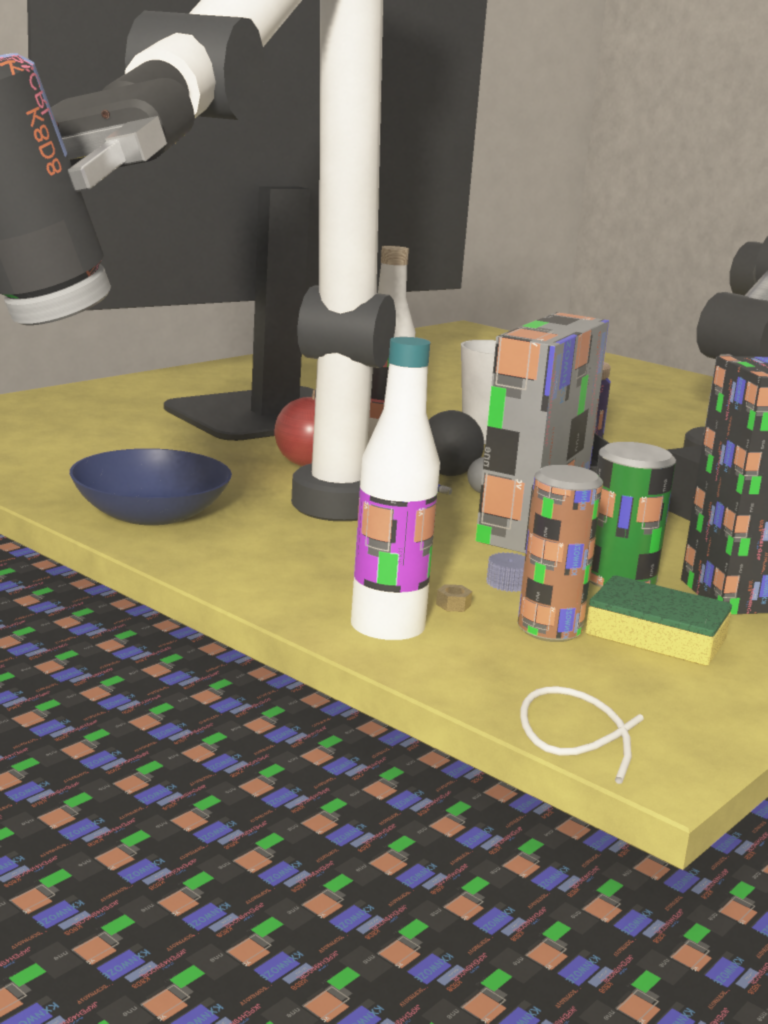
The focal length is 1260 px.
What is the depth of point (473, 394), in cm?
150.7
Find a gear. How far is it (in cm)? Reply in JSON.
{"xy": [505, 571], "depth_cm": 109.0}
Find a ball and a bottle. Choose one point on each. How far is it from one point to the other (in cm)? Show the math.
Ball: at (456, 441), depth ≈ 135.1 cm
Bottle: at (397, 504), depth ≈ 94.8 cm
Offset across the image ≈ 9.7 cm
Depth offset = 135.1 − 94.8 = 40.3 cm
Straight-line distance = √(offset across the image² + depth offset²) = √(9.7² + 40.3²) = 41.5 cm
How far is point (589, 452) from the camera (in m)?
1.29
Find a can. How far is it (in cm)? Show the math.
Position in the image: (559, 552)
Edge pixels: (548, 641), (570, 466)
Span in pixels = √((570 − 548)² + (641 − 466)²) = 176 px
Real span ≈ 13.9 cm
Depth = focal length × real span / span in pixels = 1260 × 13.9 / 176 = 99.5 cm
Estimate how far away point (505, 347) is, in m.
1.14
